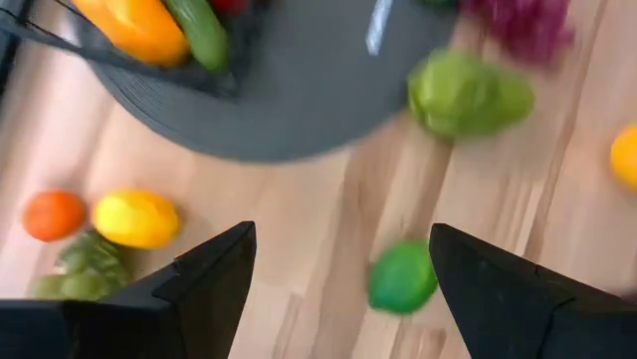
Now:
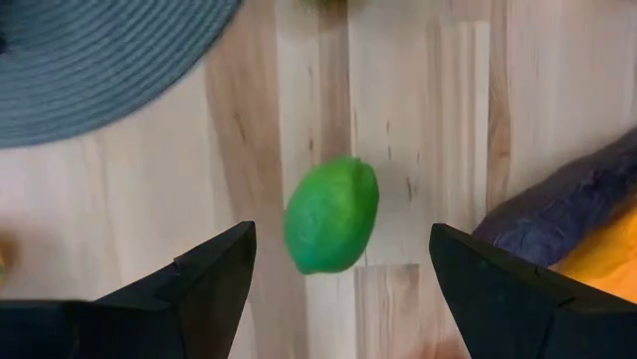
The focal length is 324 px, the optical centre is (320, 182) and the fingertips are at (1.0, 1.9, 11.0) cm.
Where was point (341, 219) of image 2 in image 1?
[418, 281]
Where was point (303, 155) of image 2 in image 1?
[394, 229]
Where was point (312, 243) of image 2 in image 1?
[391, 289]
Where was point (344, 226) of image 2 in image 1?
[418, 287]
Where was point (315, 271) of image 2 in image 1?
[384, 307]
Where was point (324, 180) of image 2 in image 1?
[415, 254]
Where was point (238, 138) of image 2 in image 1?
[356, 203]
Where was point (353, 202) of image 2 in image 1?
[430, 275]
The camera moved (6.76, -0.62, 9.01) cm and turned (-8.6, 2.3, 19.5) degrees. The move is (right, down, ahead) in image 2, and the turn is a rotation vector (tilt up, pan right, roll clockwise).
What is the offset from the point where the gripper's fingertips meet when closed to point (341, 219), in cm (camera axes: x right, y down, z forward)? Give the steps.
Same point in image 1: (418, 281)
Lens distortion: small
Without the rotation = (418, 281) rotated by (8.6, -2.3, -19.5) degrees = (420, 196)
Parallax in x = 420 - 341 = 79 px
Pixels from centre = 420 - 320 = 100 px
Depth = (focal length * move right - pixels from centre * move ahead) / parallax = (324 * 6.76 - 100 * 9.01) / 79 = (2190.24 - 901) / 79 = 1289.24 / 79 = 16.3 cm
Right of the camera = (x - centre x) * depth / focal length = (341 - 320) * 16.3 / 324 = 1.1 cm
Down from the camera = (y - centre y) * depth / focal length = (219 - 182) * 16.3 / 324 = 1.9 cm
Offset = (right, down, depth) - fingertips = (1.1, 1.9, 16.3) - (1.0, 1.9, 11.0) = (0.1, 0.0, 5.3) cm
Is that point where the fingertips would close? no
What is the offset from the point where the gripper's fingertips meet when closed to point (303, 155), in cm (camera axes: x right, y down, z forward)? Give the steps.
Same point in image 1: (394, 229)
Lens distortion: small
Without the rotation = (394, 229) rotated by (8.6, -2.3, -19.5) degrees = (383, 156)
Parallax in x = 383 - 303 = 80 px
Pixels from centre = 383 - 320 = 63 px
Depth = (focal length * move right - pixels from centre * move ahead) / parallax = (324 * 6.76 - 63 * 9.01) / 80 = (2190.24 - 567.63) / 80 = 1622.61 / 80 = 20.3 cm
Right of the camera = (x - centre x) * depth / focal length = (303 - 320) * 20.3 / 324 = -1.1 cm
Down from the camera = (y - centre y) * depth / focal length = (155 - 182) * 20.3 / 324 = -1.7 cm
Offset = (right, down, depth) - fingertips = (-1.1, -1.7, 20.3) - (1.0, 1.9, 11.0) = (-2.1, -3.6, 9.3) cm
Is that point where the fingertips would close? no
